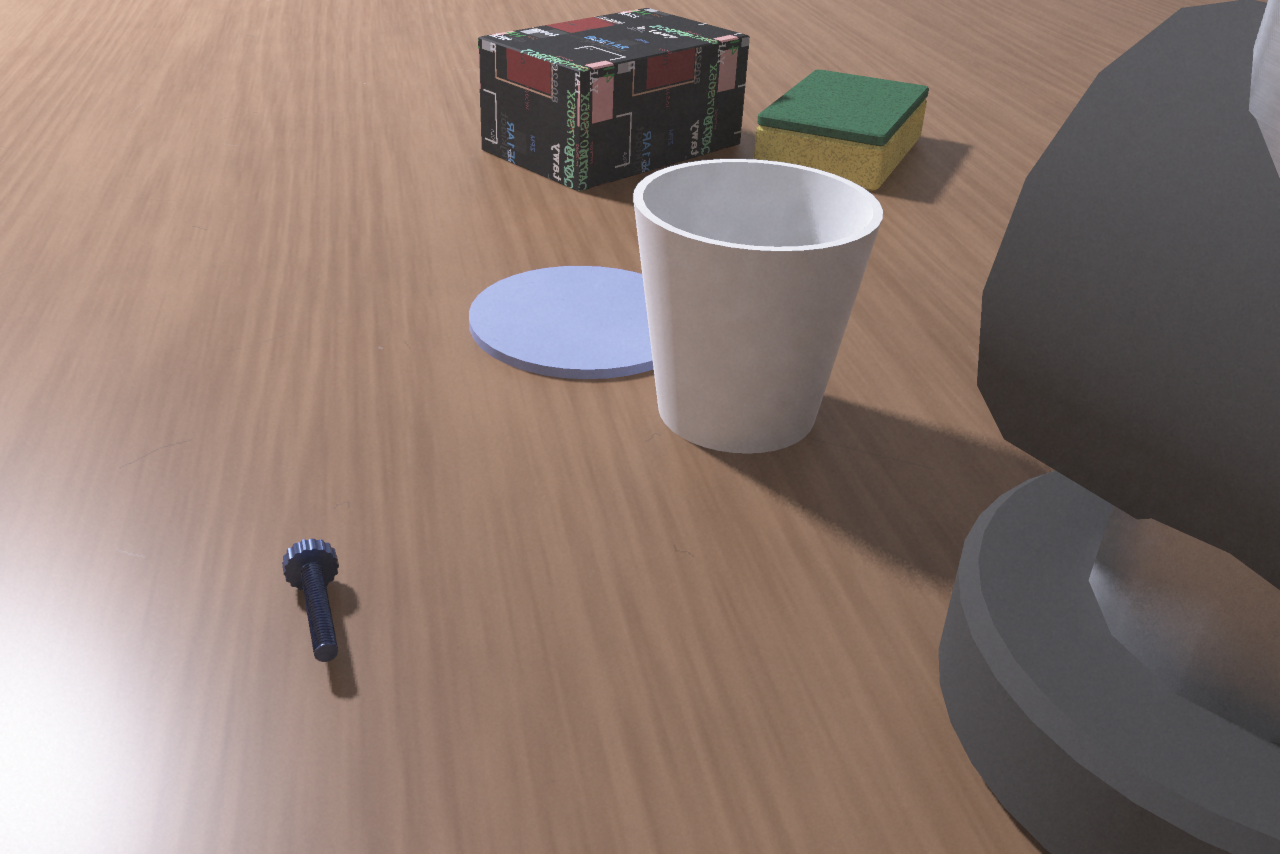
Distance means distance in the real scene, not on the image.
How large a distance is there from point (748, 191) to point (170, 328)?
22.4 centimetres

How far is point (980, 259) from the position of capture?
519 millimetres

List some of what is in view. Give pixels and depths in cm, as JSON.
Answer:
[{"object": "bolt", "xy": [313, 579], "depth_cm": 29.7}, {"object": "cup", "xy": [748, 302], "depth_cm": 33.6}]

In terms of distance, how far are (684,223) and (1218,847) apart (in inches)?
9.75

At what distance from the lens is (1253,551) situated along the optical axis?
0.689 feet

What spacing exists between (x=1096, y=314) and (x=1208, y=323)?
2.2 centimetres

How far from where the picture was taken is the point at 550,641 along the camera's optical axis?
0.296 m

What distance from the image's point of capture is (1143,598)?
243mm

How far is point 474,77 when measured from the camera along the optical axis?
2.417 feet

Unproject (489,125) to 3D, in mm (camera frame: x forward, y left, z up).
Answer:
(604, 80, 160)

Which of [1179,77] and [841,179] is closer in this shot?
[1179,77]

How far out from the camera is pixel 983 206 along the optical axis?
576mm

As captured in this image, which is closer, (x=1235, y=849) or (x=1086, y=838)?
(x=1235, y=849)

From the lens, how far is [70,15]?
831 mm

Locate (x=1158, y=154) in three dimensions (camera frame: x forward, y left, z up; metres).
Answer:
(0.211, -0.096, 0.051)

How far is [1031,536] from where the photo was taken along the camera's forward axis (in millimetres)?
284

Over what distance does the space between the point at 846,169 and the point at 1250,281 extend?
15.99 inches

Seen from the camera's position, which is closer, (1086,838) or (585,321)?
(1086,838)
